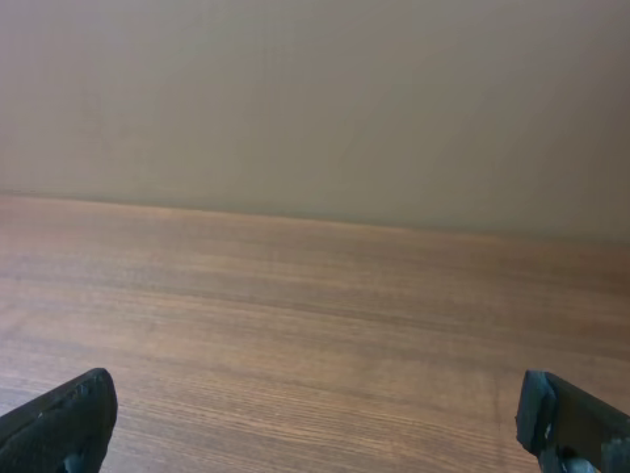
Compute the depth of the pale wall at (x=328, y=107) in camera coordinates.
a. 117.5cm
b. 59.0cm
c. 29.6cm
b
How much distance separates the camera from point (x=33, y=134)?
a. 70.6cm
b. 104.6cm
a
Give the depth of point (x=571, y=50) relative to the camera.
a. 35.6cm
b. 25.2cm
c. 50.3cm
c
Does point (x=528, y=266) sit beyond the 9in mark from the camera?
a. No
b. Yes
b
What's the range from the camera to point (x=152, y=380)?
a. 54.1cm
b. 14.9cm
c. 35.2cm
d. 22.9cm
c
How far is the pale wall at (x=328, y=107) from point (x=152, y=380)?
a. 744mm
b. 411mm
b
